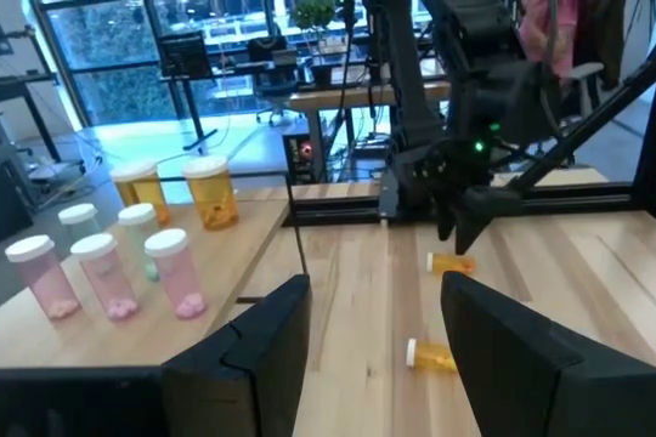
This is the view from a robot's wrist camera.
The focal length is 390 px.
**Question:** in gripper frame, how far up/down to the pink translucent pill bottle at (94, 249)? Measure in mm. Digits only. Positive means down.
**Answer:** 50

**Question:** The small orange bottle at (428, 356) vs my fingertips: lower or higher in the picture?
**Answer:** lower

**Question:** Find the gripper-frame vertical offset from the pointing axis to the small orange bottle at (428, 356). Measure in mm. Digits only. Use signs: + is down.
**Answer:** 204

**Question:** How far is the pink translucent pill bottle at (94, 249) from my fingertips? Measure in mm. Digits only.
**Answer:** 227

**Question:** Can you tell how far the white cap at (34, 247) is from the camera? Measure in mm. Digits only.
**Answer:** 272

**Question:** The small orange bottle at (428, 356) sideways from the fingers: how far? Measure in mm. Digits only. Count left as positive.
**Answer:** -78

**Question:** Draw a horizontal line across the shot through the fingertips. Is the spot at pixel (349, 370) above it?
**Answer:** no

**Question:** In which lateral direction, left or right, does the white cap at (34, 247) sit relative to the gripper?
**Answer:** left

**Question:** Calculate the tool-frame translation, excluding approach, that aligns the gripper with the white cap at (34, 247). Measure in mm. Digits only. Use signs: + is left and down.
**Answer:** [223, 54]

